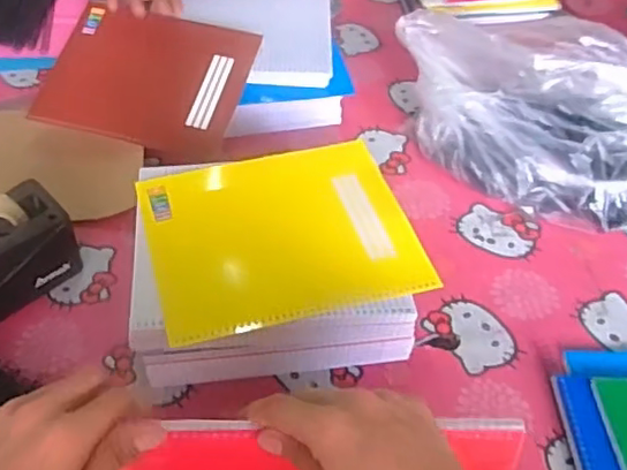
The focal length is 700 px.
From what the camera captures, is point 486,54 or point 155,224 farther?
point 486,54

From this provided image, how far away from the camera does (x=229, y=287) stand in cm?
65.0

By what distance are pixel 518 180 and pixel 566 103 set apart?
10.2cm

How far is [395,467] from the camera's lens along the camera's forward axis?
1.252 ft

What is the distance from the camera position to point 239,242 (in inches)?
26.88

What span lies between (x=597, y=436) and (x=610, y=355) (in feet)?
0.312

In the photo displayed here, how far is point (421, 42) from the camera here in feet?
2.912

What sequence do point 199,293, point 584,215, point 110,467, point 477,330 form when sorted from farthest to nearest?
point 584,215, point 477,330, point 199,293, point 110,467

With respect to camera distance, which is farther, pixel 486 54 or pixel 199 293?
pixel 486 54

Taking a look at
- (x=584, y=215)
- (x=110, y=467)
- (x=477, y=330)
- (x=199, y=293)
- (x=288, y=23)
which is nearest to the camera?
(x=110, y=467)

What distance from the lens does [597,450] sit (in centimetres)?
65.9

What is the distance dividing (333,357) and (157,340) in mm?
176

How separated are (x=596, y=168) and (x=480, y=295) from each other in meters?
0.197

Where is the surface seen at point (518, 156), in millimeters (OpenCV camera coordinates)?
(231, -92, 837)

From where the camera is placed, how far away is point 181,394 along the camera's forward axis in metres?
0.671

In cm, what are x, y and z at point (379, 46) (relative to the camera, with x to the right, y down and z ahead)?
(9.6, -28.0, 104.2)

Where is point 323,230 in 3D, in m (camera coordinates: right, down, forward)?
(0.008, -0.005, 0.695)

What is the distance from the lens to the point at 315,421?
401 millimetres

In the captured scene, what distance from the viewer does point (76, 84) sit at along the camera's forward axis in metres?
0.852

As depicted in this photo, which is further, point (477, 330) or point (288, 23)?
point (288, 23)

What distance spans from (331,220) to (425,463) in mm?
345

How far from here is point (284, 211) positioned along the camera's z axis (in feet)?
2.325

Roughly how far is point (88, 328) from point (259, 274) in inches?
7.70
